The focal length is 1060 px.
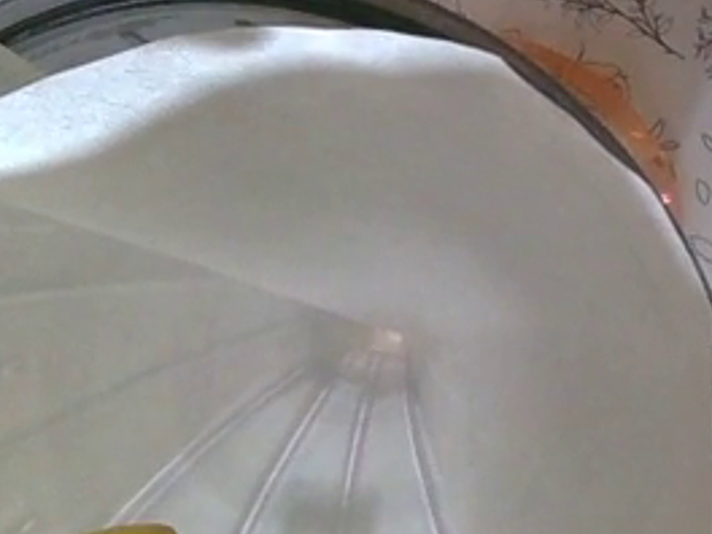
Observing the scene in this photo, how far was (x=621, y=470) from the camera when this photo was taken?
0.347ft

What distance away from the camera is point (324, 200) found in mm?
124

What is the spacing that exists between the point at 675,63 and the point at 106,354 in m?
0.159

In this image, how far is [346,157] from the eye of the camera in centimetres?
11.1

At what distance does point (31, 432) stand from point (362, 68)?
0.073m

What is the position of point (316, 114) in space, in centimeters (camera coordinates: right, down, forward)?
(-0.4, -1.5, 10.2)

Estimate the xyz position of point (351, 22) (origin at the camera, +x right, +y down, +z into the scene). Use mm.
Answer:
(0, -23, 101)

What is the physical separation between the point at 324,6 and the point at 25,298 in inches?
2.36

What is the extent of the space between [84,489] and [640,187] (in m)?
0.089

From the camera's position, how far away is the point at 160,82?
0.310 ft

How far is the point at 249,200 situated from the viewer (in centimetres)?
12.2

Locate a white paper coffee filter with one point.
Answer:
(357, 200)

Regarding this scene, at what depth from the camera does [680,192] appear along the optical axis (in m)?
0.252

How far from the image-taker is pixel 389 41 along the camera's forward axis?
9.1cm

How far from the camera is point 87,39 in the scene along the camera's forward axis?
10.6 centimetres
